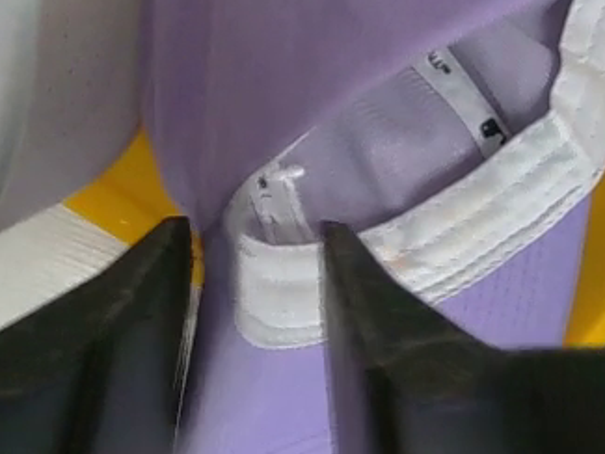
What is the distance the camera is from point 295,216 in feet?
0.79

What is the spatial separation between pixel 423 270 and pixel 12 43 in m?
0.19

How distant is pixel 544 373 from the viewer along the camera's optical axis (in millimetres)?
36

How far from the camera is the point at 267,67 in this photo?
0.15m

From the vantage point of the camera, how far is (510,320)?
0.25 metres

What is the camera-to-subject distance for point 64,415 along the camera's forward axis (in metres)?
0.07

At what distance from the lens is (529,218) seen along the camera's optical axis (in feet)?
0.81

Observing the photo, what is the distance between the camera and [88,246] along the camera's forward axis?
268 millimetres

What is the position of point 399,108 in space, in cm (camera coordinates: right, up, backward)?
(3.3, 4.1, -24.9)

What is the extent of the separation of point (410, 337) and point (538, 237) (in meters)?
0.17

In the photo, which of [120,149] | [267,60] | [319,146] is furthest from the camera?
[319,146]

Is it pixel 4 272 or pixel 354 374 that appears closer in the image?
pixel 354 374

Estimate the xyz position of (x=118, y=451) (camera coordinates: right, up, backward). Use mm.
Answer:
(-24, -29, -96)

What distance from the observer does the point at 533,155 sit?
24.6 centimetres

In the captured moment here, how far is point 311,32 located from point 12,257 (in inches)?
6.60

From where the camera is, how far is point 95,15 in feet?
0.59

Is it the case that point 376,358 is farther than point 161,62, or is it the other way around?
point 161,62

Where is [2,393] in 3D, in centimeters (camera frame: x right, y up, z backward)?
(-2.5, -1.4, -6.2)

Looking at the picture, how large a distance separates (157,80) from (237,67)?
4.2 centimetres

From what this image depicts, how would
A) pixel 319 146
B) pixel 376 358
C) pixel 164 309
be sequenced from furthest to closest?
1. pixel 319 146
2. pixel 164 309
3. pixel 376 358

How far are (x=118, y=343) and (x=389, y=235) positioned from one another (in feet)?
0.52

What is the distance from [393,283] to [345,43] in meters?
0.06
